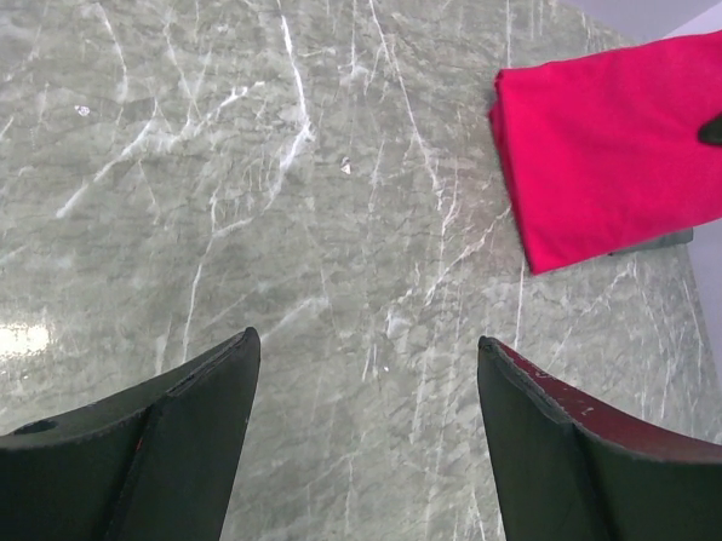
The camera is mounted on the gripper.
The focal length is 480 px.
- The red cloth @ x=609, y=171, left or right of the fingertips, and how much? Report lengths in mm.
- Right by 214 mm.
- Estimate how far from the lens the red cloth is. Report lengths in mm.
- 447 mm.
